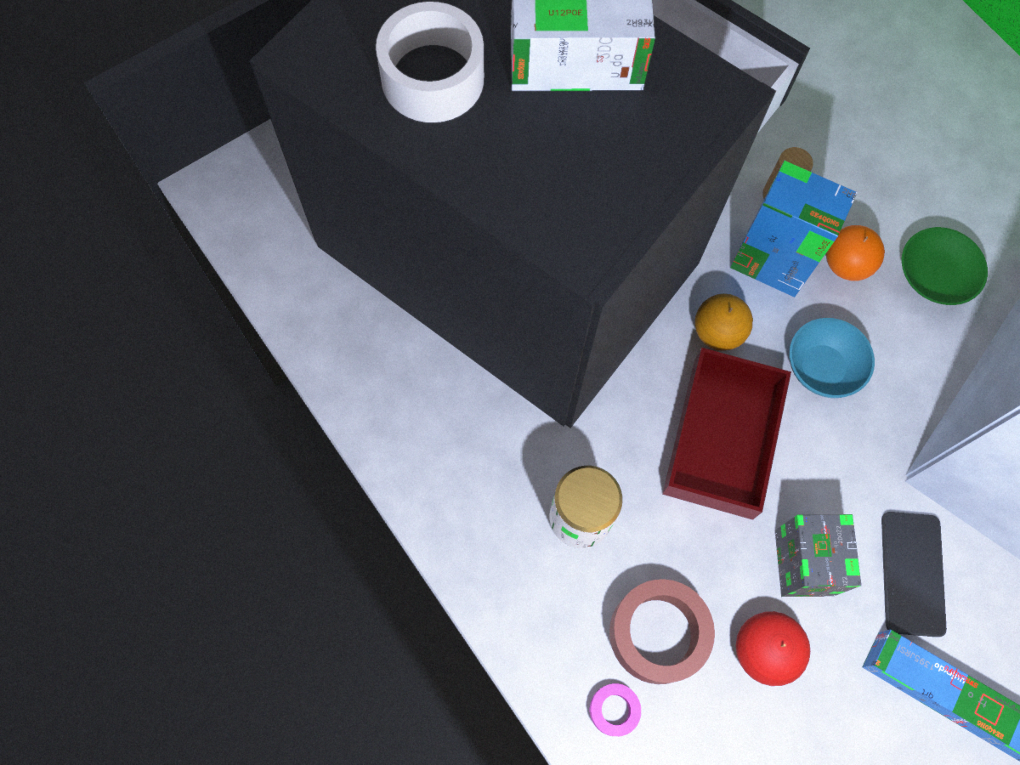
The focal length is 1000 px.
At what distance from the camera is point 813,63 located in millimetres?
1401

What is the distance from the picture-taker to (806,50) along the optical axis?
1124mm

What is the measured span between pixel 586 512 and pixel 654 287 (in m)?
0.253

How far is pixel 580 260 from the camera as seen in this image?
88.3 centimetres

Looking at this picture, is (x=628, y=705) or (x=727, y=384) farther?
(x=727, y=384)

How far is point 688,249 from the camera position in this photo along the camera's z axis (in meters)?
1.115

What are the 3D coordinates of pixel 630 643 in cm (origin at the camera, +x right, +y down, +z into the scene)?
(13.2, 28.6, 109.1)

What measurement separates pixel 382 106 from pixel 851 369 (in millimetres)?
672

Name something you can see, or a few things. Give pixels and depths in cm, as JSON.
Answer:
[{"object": "can", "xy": [585, 506], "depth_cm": 107.7}, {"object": "box", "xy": [580, 44], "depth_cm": 87.7}]

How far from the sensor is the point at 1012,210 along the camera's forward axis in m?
1.330

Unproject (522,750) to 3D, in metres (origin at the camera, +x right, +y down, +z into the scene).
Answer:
(0.023, 0.688, 1.867)

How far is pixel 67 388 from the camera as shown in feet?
6.833

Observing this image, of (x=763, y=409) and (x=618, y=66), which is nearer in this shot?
(x=618, y=66)

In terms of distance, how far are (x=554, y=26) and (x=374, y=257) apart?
39.3 centimetres

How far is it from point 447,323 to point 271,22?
423mm

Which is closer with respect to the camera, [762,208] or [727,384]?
[762,208]

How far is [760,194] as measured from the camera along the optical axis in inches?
52.41

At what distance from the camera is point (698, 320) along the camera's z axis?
1.224 meters
